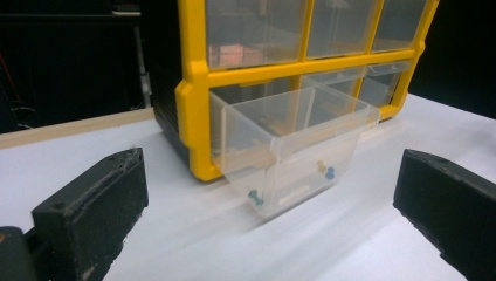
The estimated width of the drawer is 13.7 cm.
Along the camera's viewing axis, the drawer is 17.5 cm out.
